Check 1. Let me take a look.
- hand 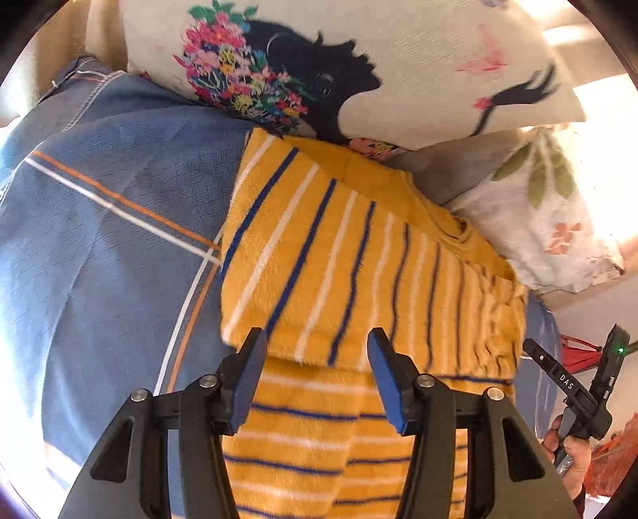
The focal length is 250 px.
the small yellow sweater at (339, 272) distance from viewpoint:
164 mm
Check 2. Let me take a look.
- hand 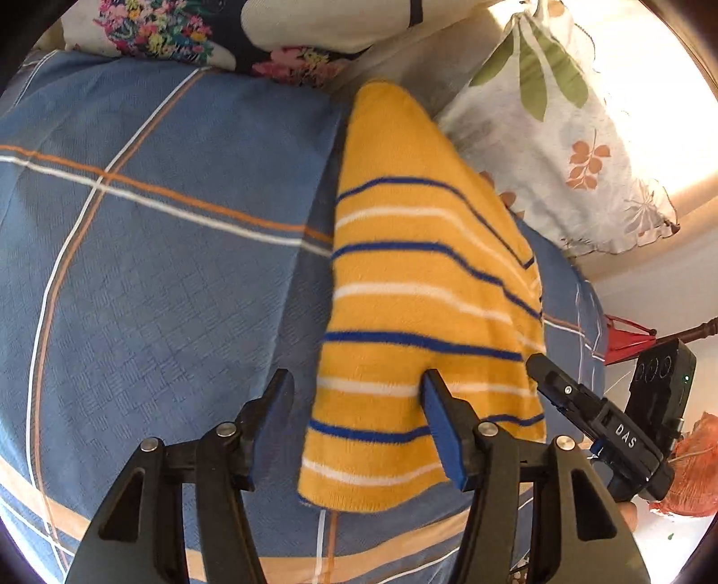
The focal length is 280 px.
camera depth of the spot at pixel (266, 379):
132 mm
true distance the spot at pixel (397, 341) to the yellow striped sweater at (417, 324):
11 mm
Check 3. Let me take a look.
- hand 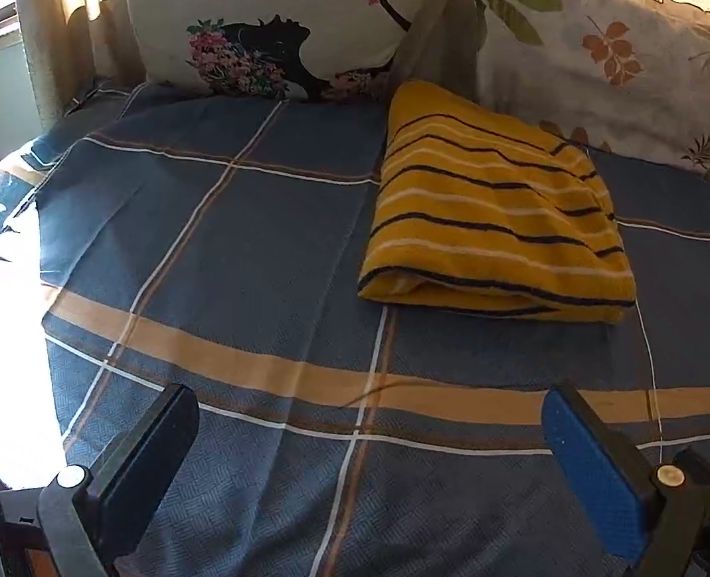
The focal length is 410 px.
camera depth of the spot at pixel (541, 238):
261 mm
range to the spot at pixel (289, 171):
383 mm
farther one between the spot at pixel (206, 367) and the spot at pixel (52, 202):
the spot at pixel (52, 202)
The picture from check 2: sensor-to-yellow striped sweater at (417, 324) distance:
113 mm
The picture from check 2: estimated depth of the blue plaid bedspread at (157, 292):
113 mm
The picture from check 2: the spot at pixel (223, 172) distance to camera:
144 mm
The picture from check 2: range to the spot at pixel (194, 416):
109 mm
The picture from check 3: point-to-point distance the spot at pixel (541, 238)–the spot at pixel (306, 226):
186 mm
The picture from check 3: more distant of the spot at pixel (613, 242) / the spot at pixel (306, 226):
the spot at pixel (306, 226)
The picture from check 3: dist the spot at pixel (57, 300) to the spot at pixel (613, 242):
446 mm
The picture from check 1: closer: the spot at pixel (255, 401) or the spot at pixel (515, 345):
the spot at pixel (255, 401)
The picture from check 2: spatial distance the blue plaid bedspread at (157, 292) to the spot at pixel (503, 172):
361 mm
